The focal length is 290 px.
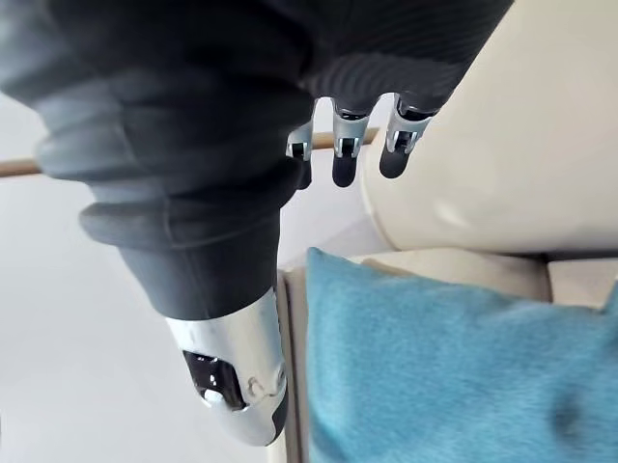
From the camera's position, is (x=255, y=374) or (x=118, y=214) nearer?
(x=118, y=214)

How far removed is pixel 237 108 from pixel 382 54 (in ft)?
0.133

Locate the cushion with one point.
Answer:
(434, 357)

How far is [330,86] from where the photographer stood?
7.6 cm

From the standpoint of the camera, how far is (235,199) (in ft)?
0.202

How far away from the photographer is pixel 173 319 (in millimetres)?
85

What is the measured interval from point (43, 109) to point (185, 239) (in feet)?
0.115

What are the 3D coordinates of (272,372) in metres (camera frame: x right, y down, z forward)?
(-0.009, 0.043, 0.096)

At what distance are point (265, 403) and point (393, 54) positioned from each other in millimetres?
106

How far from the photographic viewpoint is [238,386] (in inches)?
3.53

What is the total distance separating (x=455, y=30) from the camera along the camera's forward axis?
6.3cm

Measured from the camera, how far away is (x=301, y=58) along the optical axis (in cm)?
5.5

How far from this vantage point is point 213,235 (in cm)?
6.6

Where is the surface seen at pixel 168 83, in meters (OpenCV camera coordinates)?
(-0.019, -0.022, 0.041)

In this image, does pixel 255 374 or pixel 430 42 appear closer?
pixel 430 42

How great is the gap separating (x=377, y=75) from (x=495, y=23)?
28 mm

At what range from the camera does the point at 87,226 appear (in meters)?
0.065
